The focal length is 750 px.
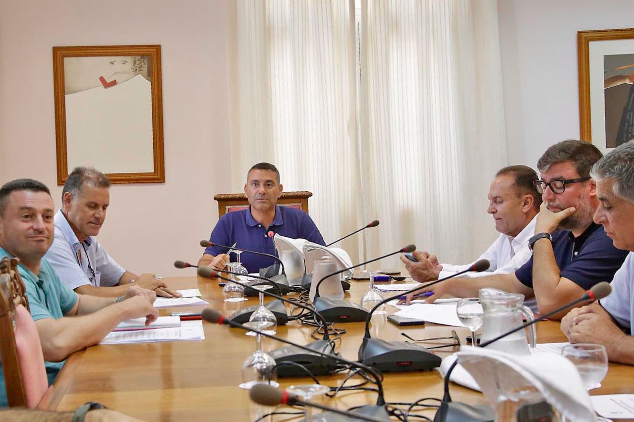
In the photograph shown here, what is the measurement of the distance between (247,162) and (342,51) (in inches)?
45.8

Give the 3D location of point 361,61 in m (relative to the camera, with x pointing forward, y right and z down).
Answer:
(5.95, 0.35, -1.19)

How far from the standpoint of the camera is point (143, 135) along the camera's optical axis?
5801 millimetres

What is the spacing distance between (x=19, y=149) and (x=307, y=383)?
15.2 feet

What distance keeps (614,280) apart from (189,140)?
162 inches

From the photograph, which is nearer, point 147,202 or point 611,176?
point 611,176

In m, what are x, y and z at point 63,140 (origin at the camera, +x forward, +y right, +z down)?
(5.72, -1.95, -0.54)

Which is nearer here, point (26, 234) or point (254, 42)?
point (26, 234)

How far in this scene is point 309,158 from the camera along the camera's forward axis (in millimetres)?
5922

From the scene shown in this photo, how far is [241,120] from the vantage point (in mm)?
5838

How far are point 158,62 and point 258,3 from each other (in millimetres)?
899

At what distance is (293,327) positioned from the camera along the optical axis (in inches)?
99.5

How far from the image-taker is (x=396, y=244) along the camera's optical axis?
5.94 m

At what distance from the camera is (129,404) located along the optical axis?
162 cm

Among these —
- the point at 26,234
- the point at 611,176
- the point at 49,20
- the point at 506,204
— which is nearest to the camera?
the point at 611,176

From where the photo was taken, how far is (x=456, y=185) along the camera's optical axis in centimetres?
598

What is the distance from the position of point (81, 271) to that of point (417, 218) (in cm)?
312

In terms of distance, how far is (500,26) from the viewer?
20.1 feet

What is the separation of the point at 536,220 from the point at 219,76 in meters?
3.51

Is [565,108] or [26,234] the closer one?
[26,234]

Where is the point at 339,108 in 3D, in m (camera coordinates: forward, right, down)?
(5.93, 0.18, -0.81)

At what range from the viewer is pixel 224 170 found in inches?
233

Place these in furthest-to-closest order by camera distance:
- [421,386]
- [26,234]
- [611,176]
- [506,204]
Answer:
[506,204] > [26,234] > [611,176] > [421,386]
